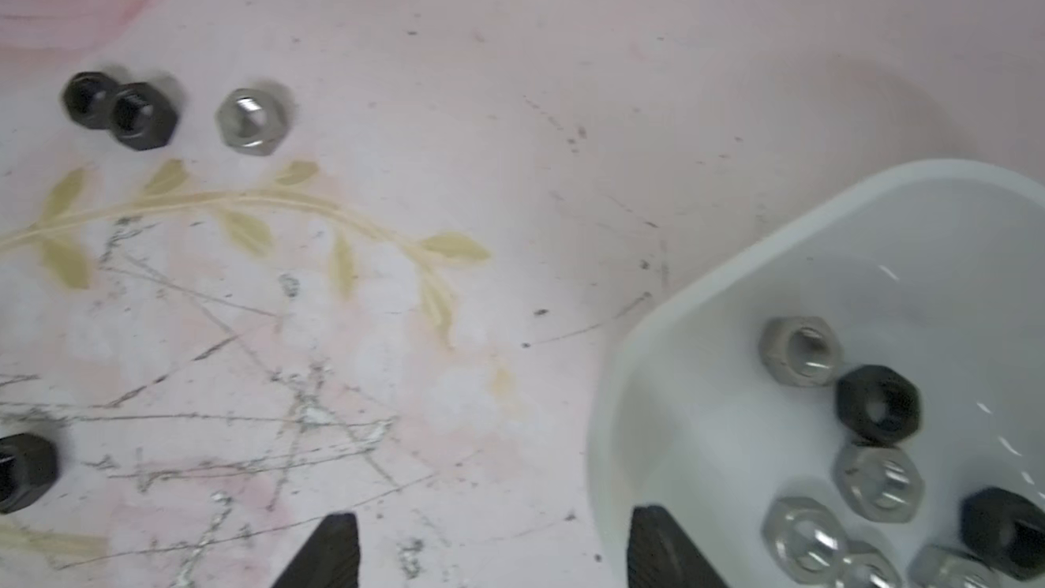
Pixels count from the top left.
**Question:** If objects were handed over in order from the top of the image to the bottom, which of the lone black nut at (13, 473) or the silver nut at (250, 121) would be handed over last?
**Answer:** the lone black nut

**Question:** Drag the silver nut at (250, 121) horizontally toward the nearest side edge of the frame. Which of its sides is at the front, left or right?
**Answer:** left

**Question:** Listing the silver nut at (250, 121) and the lone black nut at (13, 473) by position from left to right, someone accidentally reversed the order. Which ended up first, the silver nut at (250, 121) or the lone black nut at (13, 473)?
**Answer:** the silver nut

